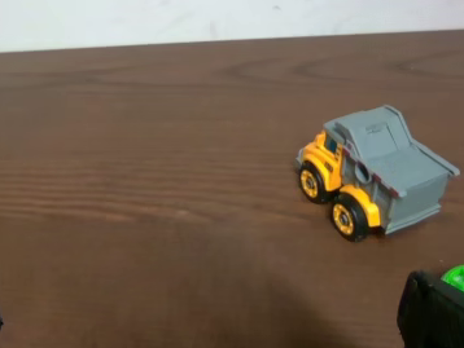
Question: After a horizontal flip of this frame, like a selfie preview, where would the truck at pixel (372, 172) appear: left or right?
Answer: left

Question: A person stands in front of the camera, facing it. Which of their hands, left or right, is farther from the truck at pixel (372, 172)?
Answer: right

